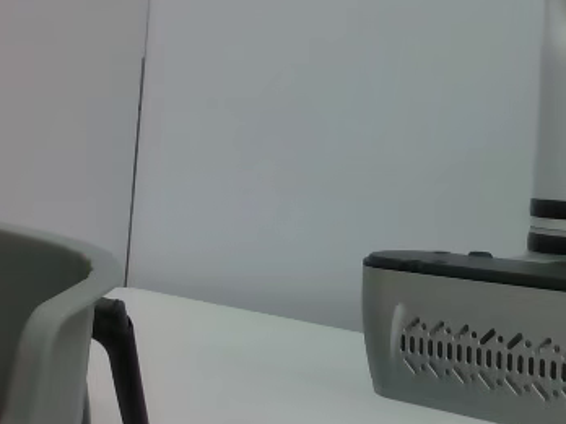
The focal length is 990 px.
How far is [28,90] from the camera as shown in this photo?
2.423 ft

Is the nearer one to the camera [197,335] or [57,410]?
[57,410]

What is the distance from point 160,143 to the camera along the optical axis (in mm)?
920

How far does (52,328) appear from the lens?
0.27 m

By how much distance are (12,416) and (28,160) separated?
1.675 ft

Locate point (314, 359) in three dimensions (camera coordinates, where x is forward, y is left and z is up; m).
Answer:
(0.797, -0.026, -0.120)

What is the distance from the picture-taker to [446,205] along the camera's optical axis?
0.88m

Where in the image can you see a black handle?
[111, 390]

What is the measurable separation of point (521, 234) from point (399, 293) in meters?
0.55

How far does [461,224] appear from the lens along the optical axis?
881mm

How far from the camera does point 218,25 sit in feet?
2.91

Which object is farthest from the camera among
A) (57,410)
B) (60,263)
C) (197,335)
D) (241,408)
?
(197,335)

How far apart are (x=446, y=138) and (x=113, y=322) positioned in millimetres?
424

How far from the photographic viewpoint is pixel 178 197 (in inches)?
36.48

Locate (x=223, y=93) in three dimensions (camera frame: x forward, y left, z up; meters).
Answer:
(0.898, 0.053, 0.107)

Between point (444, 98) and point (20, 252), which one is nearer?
point (20, 252)

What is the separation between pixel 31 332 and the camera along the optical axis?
267 mm

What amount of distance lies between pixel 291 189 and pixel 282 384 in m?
0.22
